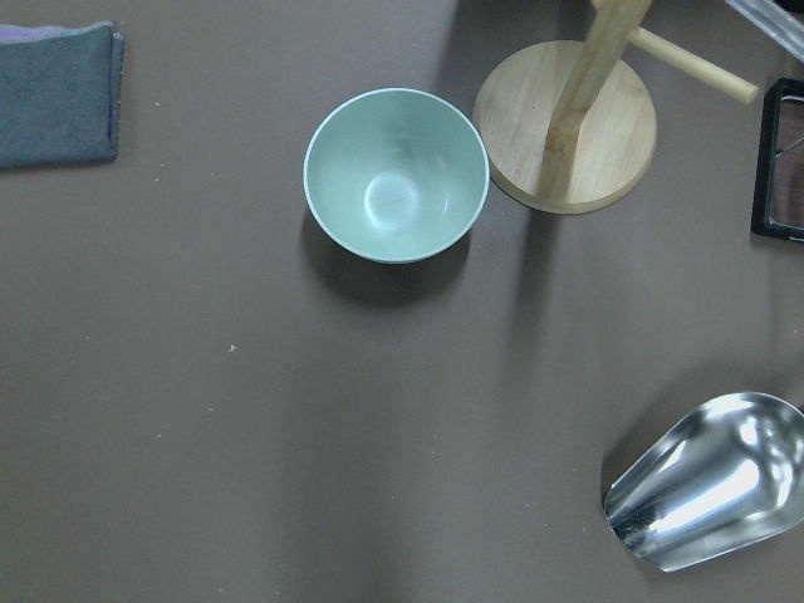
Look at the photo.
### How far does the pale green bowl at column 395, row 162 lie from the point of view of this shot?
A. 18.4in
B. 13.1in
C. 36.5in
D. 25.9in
A. 18.4in

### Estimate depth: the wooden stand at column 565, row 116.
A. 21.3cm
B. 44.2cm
B. 44.2cm

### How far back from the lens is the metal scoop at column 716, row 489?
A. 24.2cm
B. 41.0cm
B. 41.0cm

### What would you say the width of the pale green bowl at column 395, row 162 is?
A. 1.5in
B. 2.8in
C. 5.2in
C. 5.2in

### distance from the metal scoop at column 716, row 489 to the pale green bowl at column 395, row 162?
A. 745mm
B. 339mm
B. 339mm

